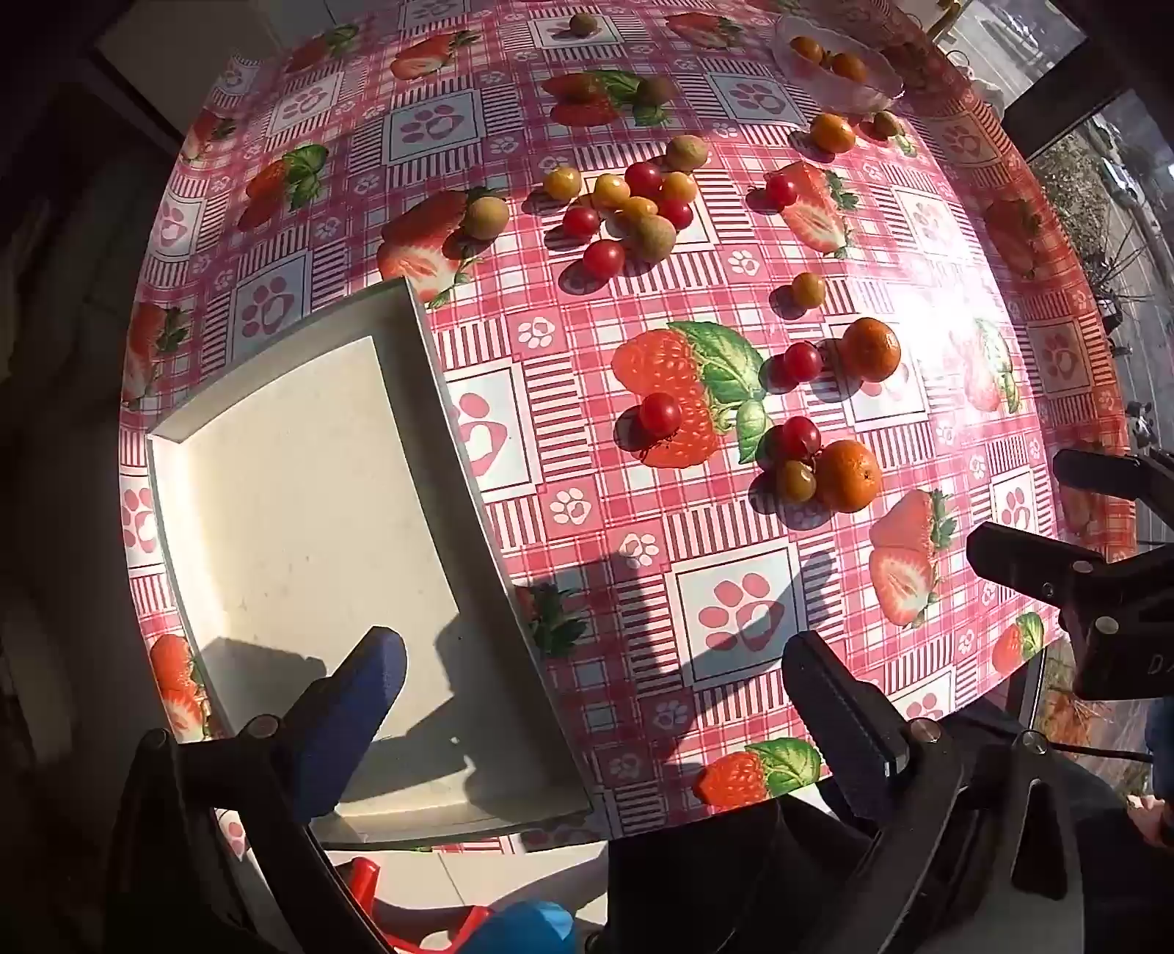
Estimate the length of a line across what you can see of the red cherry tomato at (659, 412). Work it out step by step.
Actual span ≈ 2.3 cm
Edge pixels: (659, 392), (659, 439)
Span in pixels = 439 - 392 = 47 px
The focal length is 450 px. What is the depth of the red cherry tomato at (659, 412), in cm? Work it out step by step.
Depth = focal length × actual span / span in pixels = 450 × 2.3 / 47 = 22.0 cm
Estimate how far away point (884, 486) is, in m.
0.235
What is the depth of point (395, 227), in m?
0.230
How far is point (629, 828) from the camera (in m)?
0.227
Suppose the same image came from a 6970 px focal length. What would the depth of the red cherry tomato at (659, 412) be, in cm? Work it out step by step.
Depth = focal length × actual span / span in pixels = 6970 × 2.3 / 47 = 341.1 cm
